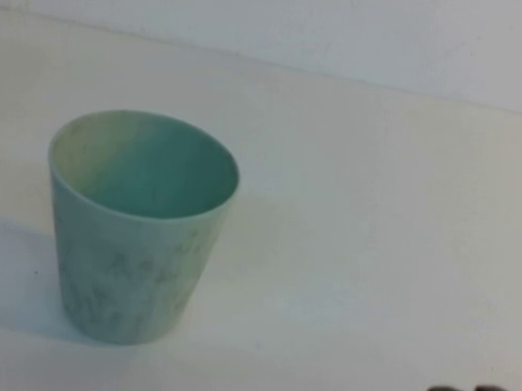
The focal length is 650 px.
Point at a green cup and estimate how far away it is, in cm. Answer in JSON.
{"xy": [140, 227], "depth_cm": 24.1}
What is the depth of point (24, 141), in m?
0.419
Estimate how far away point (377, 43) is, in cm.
57.4
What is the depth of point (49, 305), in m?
0.318
